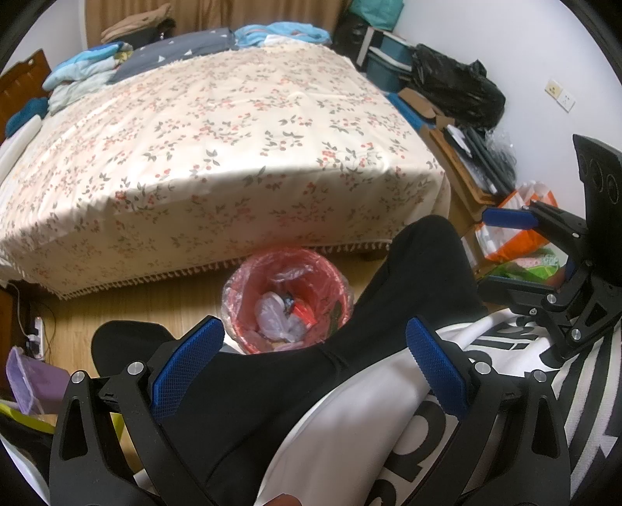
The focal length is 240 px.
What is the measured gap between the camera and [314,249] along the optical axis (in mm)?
687

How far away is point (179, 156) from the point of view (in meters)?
0.394

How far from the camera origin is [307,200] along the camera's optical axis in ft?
1.615

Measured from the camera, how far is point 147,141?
412 mm

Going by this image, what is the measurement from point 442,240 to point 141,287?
1.002 metres

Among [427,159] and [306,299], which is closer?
[427,159]

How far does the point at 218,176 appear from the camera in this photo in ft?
1.293

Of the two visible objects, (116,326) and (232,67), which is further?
(232,67)

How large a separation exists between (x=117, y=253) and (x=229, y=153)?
0.391m

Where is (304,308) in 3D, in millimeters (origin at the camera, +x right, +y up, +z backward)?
(-15, -184, -803)

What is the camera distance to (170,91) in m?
0.545

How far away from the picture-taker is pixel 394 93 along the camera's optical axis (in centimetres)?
125.7

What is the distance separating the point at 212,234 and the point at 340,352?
1.293 feet

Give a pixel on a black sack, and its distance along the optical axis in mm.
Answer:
(459, 90), 896 mm

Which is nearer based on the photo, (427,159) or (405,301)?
(405,301)

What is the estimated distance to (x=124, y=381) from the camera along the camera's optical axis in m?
0.053

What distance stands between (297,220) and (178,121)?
0.393m

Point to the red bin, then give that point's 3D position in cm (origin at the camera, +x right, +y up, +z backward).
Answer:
(288,300), at (-6.8, -15.2, -78.3)

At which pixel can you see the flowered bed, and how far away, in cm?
(218, 156), 40.4 cm

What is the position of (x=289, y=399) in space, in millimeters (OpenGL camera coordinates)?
(-20, -154, -222)
